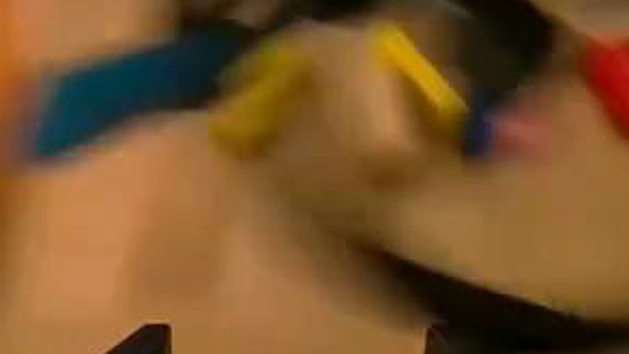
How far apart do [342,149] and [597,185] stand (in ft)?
0.464

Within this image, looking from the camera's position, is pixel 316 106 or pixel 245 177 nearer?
pixel 245 177

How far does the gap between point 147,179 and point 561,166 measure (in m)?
0.233

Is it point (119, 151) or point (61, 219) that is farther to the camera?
point (119, 151)

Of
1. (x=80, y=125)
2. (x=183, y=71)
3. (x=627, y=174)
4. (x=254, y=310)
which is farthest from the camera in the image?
(x=627, y=174)

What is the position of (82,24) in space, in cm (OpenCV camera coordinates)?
(-15.5, -10.2, 45.6)

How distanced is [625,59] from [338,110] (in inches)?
6.69

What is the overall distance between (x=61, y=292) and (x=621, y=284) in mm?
281

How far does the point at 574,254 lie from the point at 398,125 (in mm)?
119

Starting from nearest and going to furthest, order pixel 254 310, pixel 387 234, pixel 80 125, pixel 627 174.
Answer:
pixel 80 125 → pixel 254 310 → pixel 387 234 → pixel 627 174

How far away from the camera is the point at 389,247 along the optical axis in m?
0.368

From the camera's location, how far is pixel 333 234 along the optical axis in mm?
369

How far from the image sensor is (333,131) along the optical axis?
415 mm

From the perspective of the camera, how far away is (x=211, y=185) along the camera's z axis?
38.2 centimetres

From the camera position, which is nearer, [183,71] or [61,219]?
[183,71]

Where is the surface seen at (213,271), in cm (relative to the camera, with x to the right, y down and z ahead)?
(-5.2, 4.8, 34.6)

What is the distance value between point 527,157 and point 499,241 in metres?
0.064

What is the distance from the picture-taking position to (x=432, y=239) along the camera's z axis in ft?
1.226

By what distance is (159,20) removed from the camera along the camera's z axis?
464 millimetres

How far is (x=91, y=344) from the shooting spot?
313 millimetres

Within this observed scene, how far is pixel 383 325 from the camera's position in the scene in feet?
1.110

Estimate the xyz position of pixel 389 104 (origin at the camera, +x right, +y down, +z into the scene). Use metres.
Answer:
(0.043, -0.043, 0.433)

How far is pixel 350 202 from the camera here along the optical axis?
38.4 cm
